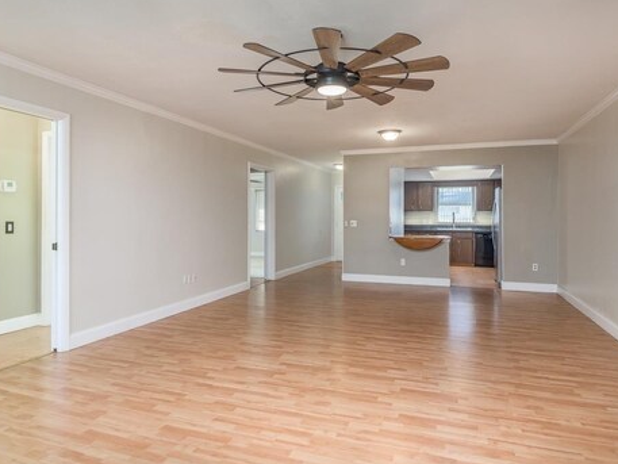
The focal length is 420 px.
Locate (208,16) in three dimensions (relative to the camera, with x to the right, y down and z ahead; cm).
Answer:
(-61, -132, 251)

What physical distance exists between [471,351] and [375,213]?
423 centimetres

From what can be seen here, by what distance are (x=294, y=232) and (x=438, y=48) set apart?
614cm

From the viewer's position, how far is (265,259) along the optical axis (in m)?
8.05

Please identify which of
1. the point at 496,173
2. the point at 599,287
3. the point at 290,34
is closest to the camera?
the point at 290,34

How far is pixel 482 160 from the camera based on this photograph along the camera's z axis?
7.07 meters

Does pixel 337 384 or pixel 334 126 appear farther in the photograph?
pixel 334 126

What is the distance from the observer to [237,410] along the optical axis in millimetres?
2692

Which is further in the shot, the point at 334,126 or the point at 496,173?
the point at 496,173

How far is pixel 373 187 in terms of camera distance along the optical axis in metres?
7.82

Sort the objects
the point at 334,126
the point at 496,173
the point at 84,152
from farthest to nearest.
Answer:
the point at 496,173, the point at 334,126, the point at 84,152

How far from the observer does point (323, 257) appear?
1054 centimetres

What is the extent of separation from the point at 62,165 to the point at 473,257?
9149mm

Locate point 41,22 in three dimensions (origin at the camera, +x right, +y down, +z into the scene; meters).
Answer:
(-1.70, -1.33, 2.61)

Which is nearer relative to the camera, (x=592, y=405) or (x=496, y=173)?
(x=592, y=405)

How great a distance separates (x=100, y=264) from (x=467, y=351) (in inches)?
142

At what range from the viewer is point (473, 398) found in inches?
112

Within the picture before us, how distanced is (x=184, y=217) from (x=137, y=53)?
2.58m

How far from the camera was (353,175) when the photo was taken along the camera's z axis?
7.96 metres

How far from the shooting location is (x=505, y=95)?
4164mm

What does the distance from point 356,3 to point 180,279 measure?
4048 mm

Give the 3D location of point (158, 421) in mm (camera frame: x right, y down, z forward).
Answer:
(-895, 1125, 2548)

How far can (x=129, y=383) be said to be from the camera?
10.2ft
